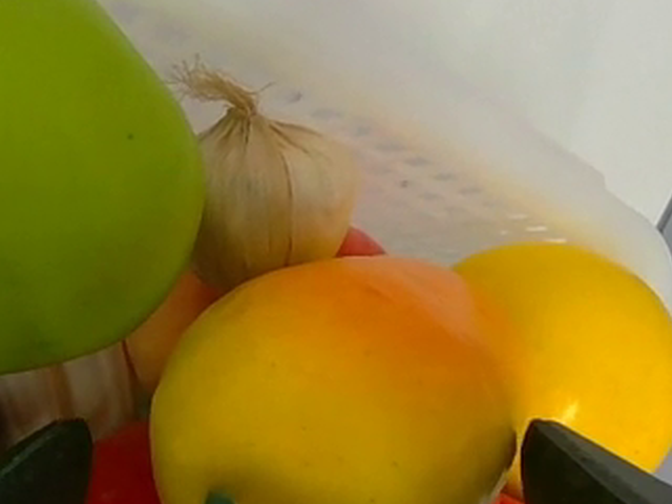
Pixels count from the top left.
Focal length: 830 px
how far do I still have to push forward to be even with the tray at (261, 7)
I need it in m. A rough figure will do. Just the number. 0.07
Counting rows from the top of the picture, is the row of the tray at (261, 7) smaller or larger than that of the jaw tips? Smaller.
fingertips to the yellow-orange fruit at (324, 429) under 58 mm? Yes.
